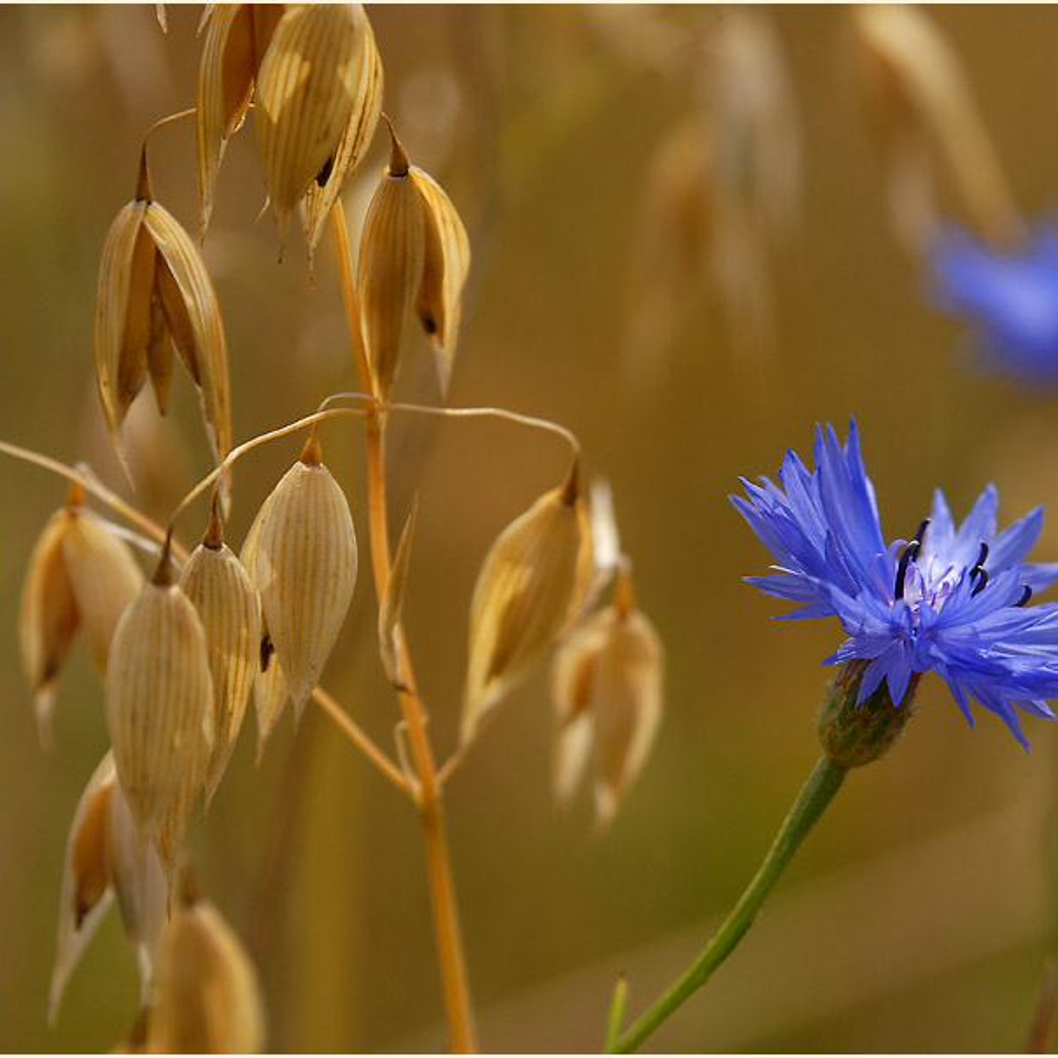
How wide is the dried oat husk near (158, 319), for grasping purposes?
0.9 cm

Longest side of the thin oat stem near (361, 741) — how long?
1.1 cm

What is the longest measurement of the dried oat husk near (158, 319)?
2.3 cm

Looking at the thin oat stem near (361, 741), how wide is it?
0.1 cm

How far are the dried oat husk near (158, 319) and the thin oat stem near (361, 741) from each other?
3.6 cm

